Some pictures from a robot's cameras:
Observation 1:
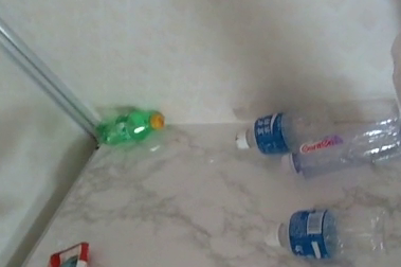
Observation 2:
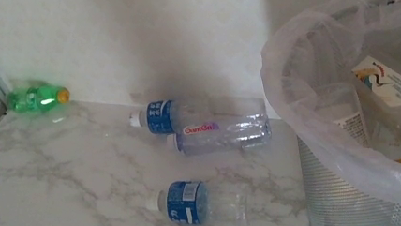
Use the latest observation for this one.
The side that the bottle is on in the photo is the left.
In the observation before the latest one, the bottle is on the left.
